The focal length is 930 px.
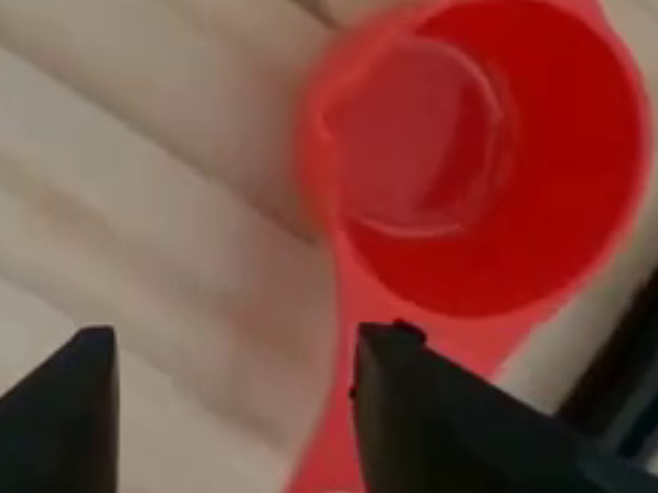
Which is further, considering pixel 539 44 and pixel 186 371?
pixel 186 371

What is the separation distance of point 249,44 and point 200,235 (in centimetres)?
5.2

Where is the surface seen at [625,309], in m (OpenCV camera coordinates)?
(0.086, 0.018, 0.297)

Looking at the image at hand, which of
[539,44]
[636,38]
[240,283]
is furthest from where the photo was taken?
[636,38]

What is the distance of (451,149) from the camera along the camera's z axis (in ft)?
0.856

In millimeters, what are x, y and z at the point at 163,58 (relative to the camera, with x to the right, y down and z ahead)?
(-43, -48, 232)

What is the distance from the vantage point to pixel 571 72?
0.236 m

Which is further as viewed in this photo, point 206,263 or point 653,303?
point 653,303

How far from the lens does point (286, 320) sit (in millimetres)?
261

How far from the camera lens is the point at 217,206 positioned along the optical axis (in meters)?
0.247

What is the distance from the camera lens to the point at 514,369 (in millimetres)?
289

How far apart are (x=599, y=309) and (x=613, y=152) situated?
0.073 m

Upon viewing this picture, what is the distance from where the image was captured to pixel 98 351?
0.095 meters

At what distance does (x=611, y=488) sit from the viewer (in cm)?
7.2

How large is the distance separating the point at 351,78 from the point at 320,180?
0.028 metres

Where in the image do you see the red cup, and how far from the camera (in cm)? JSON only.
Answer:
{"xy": [479, 152], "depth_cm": 26.4}

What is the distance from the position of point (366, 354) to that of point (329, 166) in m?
0.137

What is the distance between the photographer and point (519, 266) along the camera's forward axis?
24.3cm
